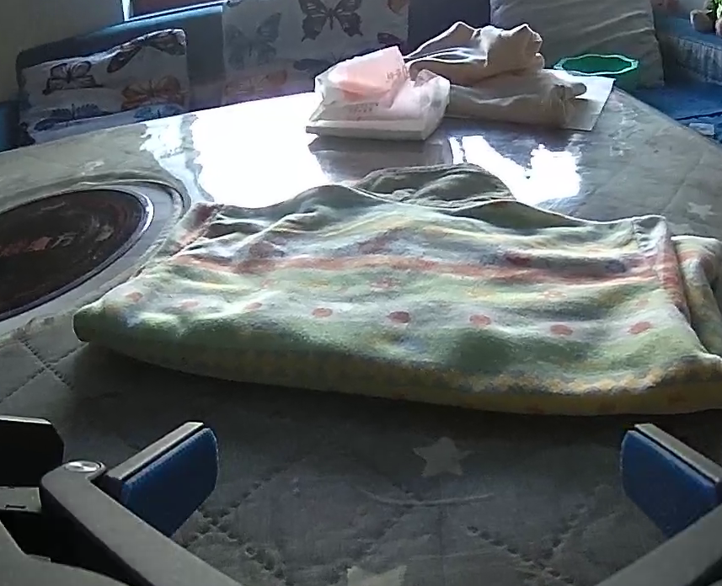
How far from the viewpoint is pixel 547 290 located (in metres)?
0.285

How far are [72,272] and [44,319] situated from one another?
0.067 metres

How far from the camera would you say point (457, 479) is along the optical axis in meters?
0.220

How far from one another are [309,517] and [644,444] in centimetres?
13.3

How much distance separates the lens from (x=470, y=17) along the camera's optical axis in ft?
6.505

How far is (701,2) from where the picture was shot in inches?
74.10

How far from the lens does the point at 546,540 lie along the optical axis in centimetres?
19.1

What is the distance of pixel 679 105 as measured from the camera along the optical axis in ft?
5.203

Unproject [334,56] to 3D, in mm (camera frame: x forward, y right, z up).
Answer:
(1894, -96, 749)

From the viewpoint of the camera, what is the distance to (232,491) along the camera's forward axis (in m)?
0.228

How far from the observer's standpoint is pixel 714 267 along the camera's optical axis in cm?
30.0

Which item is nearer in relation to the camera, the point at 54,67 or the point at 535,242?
the point at 535,242

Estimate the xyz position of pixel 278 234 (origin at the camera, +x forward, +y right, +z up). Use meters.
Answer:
(0.358, -0.048, 0.034)

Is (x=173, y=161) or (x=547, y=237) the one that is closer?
(x=547, y=237)

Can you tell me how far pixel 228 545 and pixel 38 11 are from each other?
7.669 ft

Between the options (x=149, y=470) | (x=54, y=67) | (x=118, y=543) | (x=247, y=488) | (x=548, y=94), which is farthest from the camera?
(x=54, y=67)

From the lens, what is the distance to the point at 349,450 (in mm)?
240

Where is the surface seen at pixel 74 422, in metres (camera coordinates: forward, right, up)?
(0.270, -0.136, -0.061)

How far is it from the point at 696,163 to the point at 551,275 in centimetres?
25.6

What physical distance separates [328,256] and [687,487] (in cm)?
25.5

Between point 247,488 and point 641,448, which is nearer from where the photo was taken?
point 641,448

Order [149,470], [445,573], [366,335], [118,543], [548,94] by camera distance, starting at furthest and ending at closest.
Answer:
1. [548,94]
2. [366,335]
3. [445,573]
4. [149,470]
5. [118,543]

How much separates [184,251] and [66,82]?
72.56 inches
